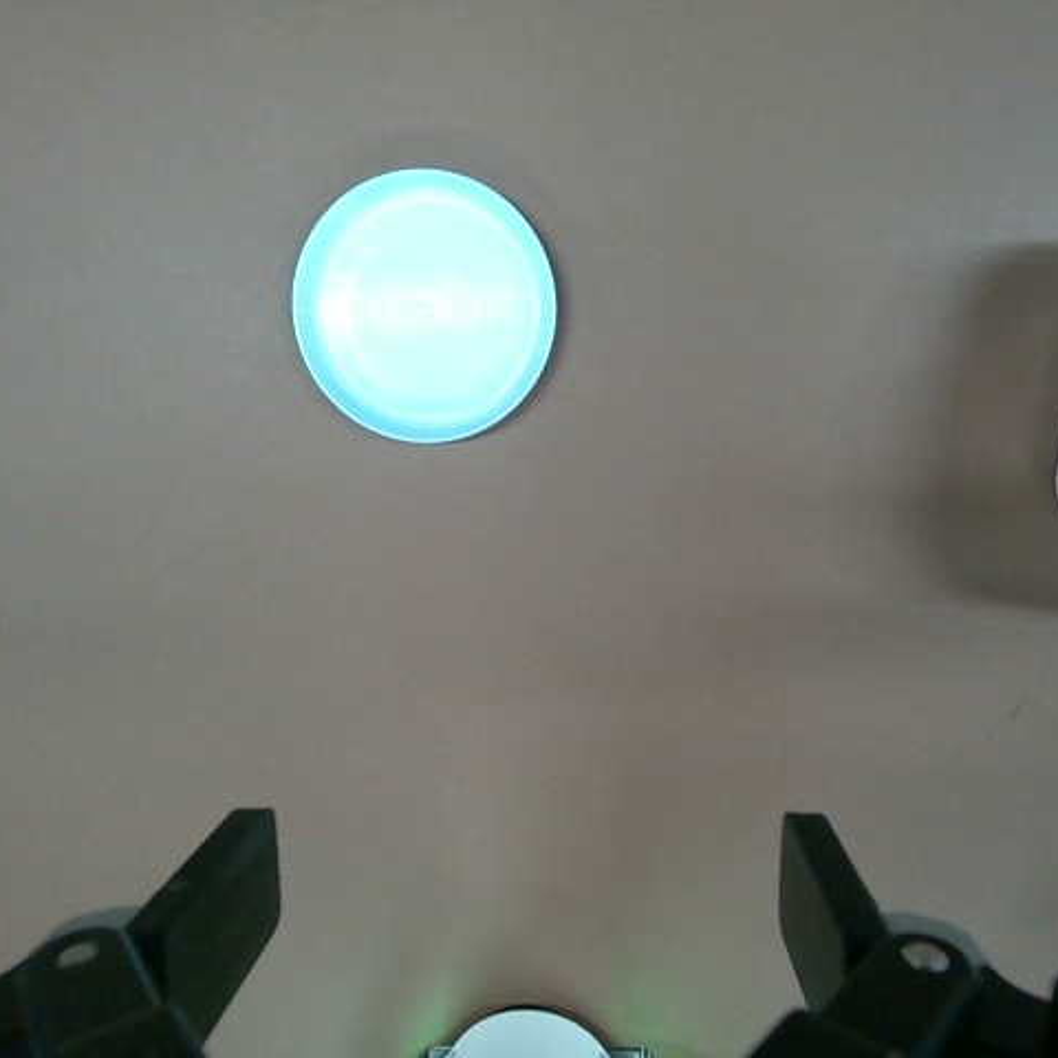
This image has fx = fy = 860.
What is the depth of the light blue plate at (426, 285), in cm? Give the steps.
True span: about 18.5 cm
Edge pixels: (425, 170), (425, 441)
Span in the image = 441 - 170 = 271 px
Depth = focal length * true span / span in the image = 860 * 18.5 / 271 = 58.7 cm
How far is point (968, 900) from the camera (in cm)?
68.3
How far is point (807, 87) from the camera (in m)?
0.573
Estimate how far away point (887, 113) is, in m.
0.574
